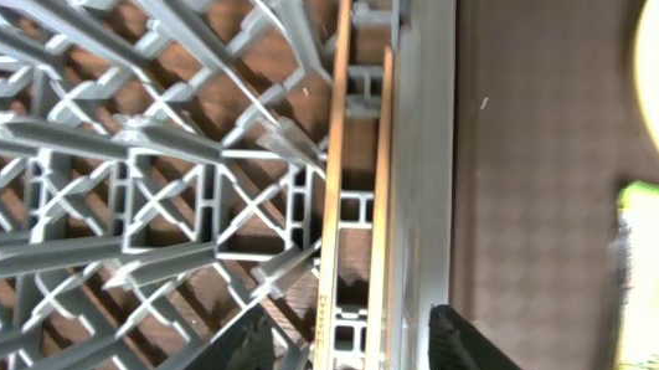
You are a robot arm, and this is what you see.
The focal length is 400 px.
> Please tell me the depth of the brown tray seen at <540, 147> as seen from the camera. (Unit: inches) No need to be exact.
I'd say 9 inches.
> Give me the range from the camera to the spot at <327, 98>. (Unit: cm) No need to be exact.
Roughly 23 centimeters from the viewpoint.
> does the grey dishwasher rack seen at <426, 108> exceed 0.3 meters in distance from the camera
no
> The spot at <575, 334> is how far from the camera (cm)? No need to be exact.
Maybe 21 centimeters.
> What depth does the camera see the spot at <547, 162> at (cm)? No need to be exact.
The camera is 22 centimeters from the spot at <547, 162>.
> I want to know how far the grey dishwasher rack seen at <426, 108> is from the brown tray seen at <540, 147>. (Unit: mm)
It comes to 122 millimeters.
